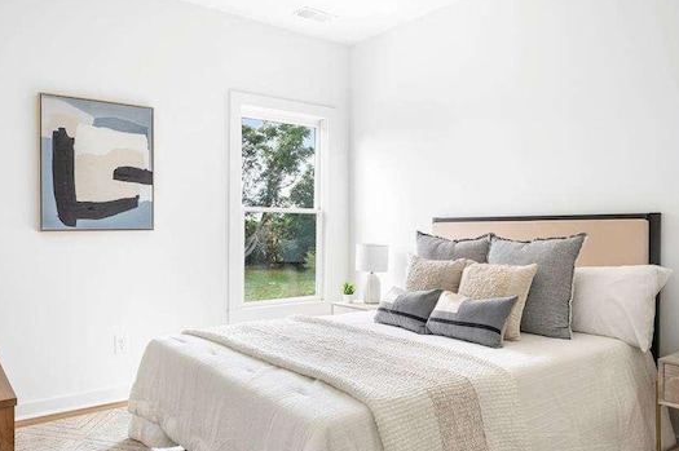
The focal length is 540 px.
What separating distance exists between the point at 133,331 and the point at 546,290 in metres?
2.66

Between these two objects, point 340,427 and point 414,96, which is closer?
point 340,427

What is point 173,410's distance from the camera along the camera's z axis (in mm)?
2365

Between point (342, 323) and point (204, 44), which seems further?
point (204, 44)

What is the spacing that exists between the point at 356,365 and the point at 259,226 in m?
2.44

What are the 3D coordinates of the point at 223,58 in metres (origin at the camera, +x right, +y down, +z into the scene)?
(-0.87, -1.24, 4.03)

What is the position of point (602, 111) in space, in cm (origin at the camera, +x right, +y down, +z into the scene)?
(147, -63, 299)

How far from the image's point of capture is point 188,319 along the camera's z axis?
3.88 metres

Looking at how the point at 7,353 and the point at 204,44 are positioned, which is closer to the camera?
the point at 7,353

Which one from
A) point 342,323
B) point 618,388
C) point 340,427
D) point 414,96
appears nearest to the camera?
point 340,427

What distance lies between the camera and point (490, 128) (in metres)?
3.58

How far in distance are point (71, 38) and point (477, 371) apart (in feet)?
10.3

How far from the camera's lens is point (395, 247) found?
430 centimetres

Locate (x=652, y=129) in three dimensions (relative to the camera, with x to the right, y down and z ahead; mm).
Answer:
(1629, -497, 2781)

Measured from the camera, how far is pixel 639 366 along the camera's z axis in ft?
8.18

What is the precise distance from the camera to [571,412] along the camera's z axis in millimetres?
2118

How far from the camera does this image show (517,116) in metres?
3.42

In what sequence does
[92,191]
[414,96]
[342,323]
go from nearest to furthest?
[342,323] < [92,191] < [414,96]

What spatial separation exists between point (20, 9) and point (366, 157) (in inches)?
103

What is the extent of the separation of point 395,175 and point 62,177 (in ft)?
7.77

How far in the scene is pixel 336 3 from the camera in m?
3.84

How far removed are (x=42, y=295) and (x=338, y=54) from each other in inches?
117

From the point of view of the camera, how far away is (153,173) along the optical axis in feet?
12.1
